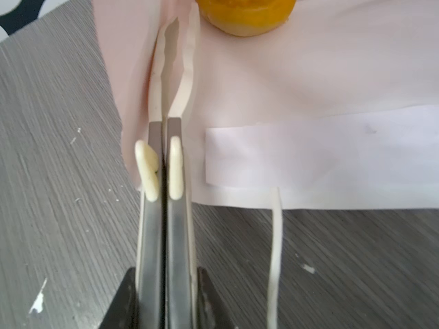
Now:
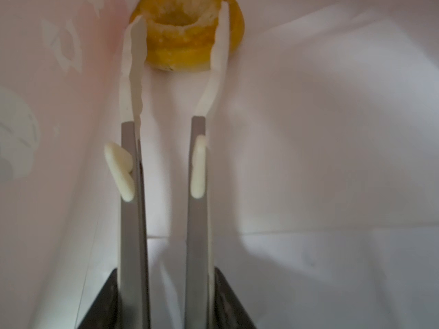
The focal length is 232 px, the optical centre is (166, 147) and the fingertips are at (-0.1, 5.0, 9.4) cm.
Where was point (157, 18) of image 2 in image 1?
out of view
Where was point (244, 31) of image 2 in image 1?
[296, 0]
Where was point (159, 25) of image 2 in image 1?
out of view
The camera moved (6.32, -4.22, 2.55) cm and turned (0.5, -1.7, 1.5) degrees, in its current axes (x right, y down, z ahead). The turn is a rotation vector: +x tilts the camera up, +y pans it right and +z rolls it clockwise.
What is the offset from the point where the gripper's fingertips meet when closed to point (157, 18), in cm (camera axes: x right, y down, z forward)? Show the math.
Match in image 1: out of view, so can't triangulate
Depth by eye ≈ 20.6 cm
Right of the camera ≈ -0.8 cm
Down from the camera ≈ -10.8 cm
Offset = (right, down, depth) - fingertips = (-0.8, -10.8, 20.6) - (-0.1, 5.0, 9.4) = (-0.7, -15.8, 11.2) cm
Between the fingers? no
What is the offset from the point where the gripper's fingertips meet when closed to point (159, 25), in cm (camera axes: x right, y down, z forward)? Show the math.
Match in image 1: out of view, so can't triangulate
Depth by eye ≈ 18.9 cm
Right of the camera ≈ -0.6 cm
Down from the camera ≈ -9.3 cm
Offset = (right, down, depth) - fingertips = (-0.6, -9.3, 18.9) - (-0.1, 5.0, 9.4) = (-0.5, -14.3, 9.5) cm
Between the fingers? no
